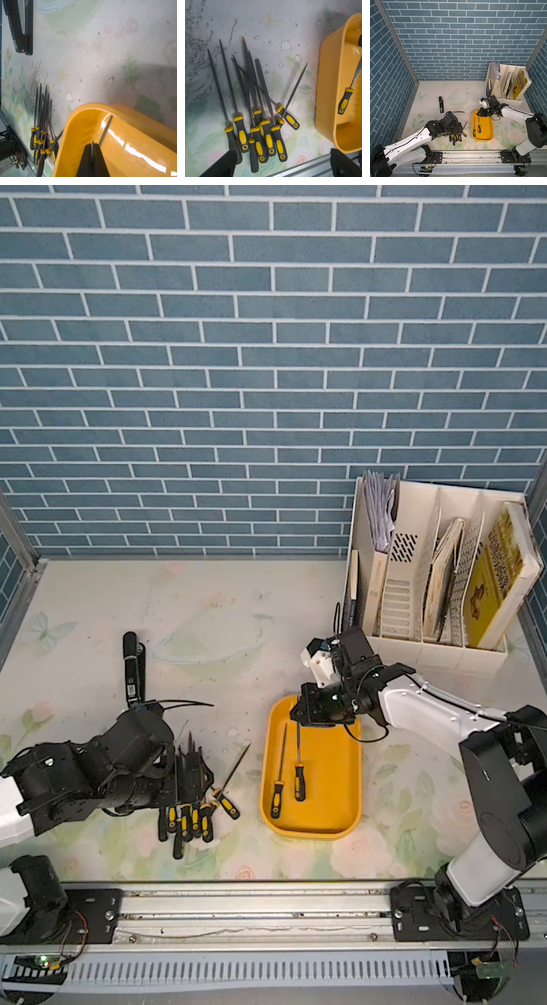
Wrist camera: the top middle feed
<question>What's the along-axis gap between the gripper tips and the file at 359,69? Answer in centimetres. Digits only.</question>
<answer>13.6</answer>
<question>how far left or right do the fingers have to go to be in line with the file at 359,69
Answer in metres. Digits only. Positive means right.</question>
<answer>0.153</answer>
